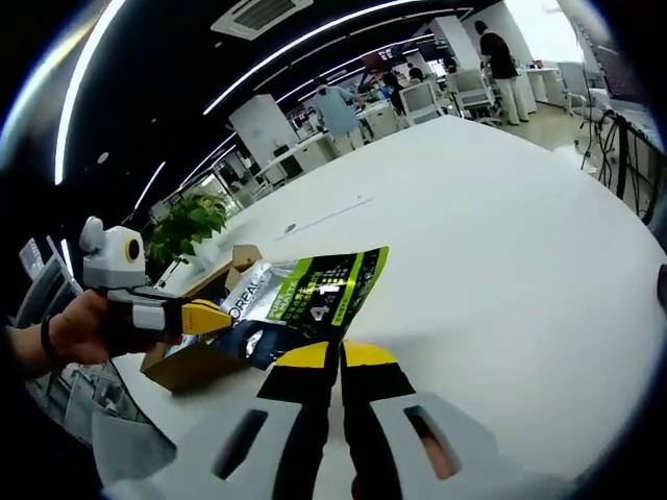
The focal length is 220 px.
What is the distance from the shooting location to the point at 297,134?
501.5cm

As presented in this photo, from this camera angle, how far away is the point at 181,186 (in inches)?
189.97

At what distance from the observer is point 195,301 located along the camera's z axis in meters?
0.18

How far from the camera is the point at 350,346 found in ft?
0.35

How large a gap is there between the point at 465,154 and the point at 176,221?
0.92 meters

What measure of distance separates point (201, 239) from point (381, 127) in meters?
2.66

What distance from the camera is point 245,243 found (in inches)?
28.70

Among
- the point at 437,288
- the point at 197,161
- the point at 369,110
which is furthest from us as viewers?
the point at 197,161

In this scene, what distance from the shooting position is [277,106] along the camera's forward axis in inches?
188.39

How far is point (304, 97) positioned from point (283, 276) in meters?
6.46

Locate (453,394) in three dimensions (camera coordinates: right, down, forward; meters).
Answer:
(0.103, 0.127, 0.137)

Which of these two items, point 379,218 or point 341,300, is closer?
point 341,300

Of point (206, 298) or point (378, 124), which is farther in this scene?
point (378, 124)

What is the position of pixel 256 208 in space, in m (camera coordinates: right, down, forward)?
(-0.397, -0.194, 1.068)

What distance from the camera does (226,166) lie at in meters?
5.29

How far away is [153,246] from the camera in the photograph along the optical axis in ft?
2.14

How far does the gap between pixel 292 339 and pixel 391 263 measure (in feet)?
0.65
